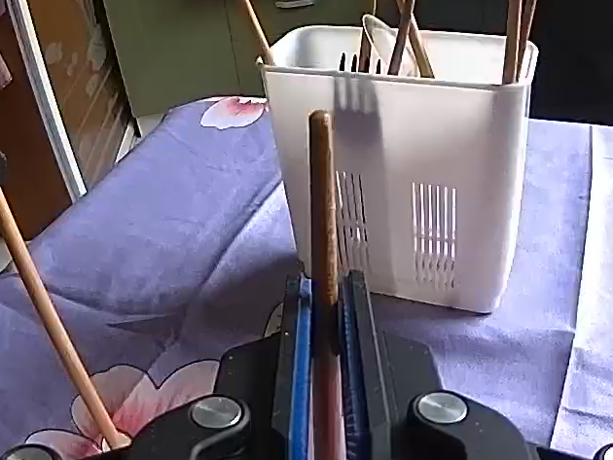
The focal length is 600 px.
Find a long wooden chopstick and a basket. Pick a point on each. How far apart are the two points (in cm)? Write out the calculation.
Long wooden chopstick: pixel (269, 60), depth: about 32.7 cm
Basket: pixel (430, 157), depth: about 30.4 cm
Gap across the image: about 9.9 cm
Depth gap = 32.7 - 30.4 = 2.3 cm
Distance = sqrt(gap across the image^2 + depth gap^2) = sqrt(9.9^2 + 2.3^2) = 10.2 cm
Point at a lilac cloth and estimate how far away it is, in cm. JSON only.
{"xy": [171, 263], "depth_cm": 43.3}
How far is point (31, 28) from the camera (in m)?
1.30
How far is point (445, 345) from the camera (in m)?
0.33
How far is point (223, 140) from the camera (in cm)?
58.4
